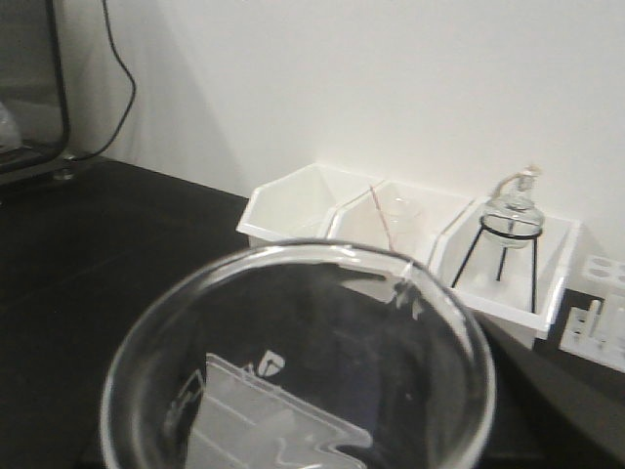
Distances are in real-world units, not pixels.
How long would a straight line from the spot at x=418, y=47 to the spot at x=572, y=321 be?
Roughly 18.3 in.
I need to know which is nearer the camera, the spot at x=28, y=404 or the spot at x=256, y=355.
The spot at x=256, y=355 is nearer.
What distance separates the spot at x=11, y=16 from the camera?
It's 36.9 in away.
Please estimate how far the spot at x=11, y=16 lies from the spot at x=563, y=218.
Roughly 42.0 in.
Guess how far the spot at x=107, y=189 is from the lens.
About 41.8 in from the camera.
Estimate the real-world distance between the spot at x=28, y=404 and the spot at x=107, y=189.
Just about 24.9 in.
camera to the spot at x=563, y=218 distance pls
29.1 in from the camera.
